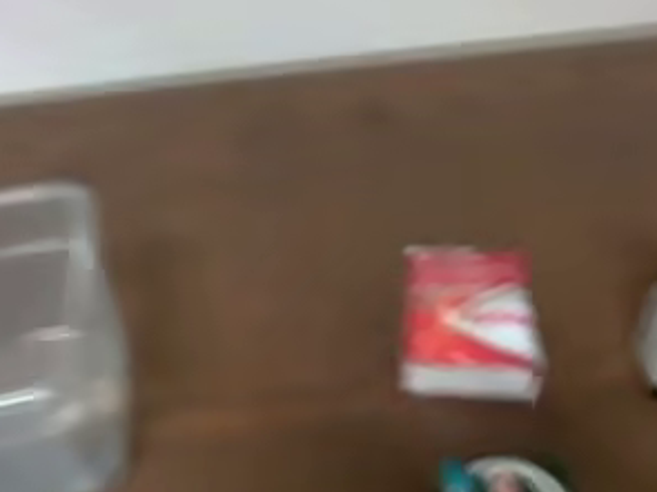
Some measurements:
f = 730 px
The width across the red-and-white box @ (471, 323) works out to 7 cm.
